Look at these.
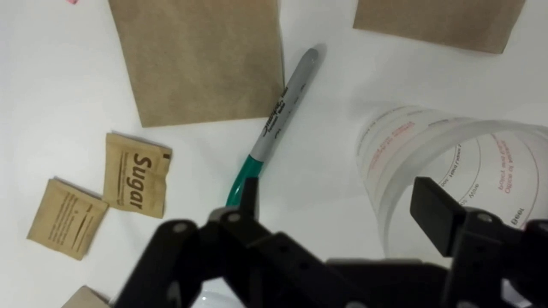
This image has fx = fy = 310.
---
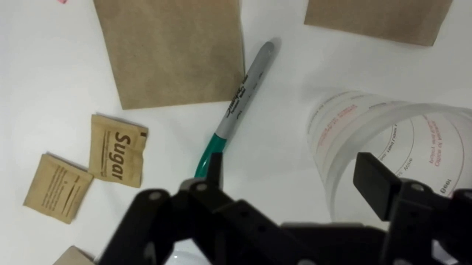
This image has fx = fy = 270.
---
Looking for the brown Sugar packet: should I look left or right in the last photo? left
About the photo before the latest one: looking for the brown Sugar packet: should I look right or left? left
